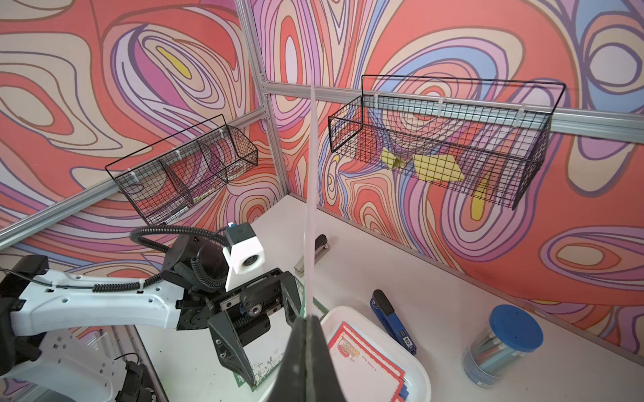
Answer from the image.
Query: Could you estimate how far the blue stapler seen at column 394, row 320 is from the camera?
A) 60 in
B) 37 in
C) 14 in
D) 22 in
Result: D
Query: Point column 248, row 265 and the pencil jar seen at column 505, row 348: which one is nearer to the camera?
A) point column 248, row 265
B) the pencil jar seen at column 505, row 348
Result: A
Query: So how far is the blue stapler seen at column 394, row 320 from the pencil jar seen at column 505, row 348?
A) 17 in
B) 9 in
Result: B
Query: What's the z-distance of point column 147, row 293 from the camera?
A) 19 in
B) 13 in
Result: B
Query: Report the depth value at point column 280, row 165.
A) 19 in
B) 41 in
Result: B
